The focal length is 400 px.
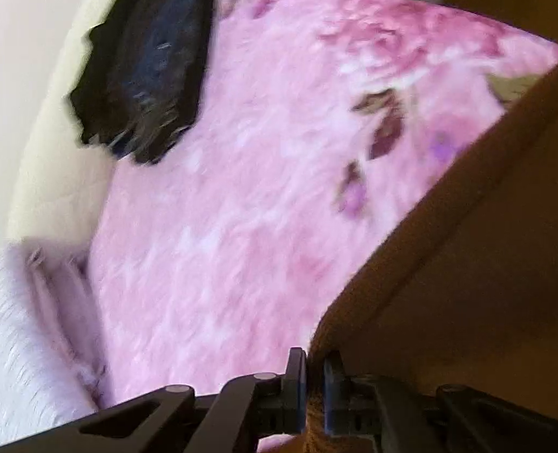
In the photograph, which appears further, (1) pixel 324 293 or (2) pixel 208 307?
(2) pixel 208 307

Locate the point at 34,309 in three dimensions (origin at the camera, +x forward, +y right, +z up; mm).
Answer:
(821, -595, -184)

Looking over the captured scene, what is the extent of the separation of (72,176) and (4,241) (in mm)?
460

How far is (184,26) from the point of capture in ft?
2.184

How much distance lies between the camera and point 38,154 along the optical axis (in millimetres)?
980

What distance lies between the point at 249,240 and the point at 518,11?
868 millimetres

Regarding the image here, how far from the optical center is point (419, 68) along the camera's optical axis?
0.880ft

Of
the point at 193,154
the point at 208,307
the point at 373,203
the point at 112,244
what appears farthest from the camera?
the point at 112,244

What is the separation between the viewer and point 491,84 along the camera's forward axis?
216 millimetres

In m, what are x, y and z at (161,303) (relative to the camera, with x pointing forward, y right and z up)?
(0.592, -0.183, -0.115)

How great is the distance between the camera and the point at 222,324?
0.425m

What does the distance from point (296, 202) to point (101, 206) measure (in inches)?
35.31

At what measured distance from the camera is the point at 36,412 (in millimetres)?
660

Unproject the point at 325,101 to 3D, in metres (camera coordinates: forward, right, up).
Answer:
(0.351, 0.041, 0.114)

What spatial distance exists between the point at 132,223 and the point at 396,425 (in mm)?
805

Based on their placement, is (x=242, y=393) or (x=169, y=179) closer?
(x=242, y=393)

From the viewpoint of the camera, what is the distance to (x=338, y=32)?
359 mm

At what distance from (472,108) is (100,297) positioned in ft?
3.048

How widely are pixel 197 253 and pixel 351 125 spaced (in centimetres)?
27.9

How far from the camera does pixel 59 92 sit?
0.930 m

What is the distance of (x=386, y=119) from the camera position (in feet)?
0.933

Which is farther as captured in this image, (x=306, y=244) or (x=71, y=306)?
(x=71, y=306)

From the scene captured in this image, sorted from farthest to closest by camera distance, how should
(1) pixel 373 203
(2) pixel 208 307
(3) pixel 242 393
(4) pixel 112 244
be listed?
(4) pixel 112 244 > (2) pixel 208 307 > (1) pixel 373 203 > (3) pixel 242 393
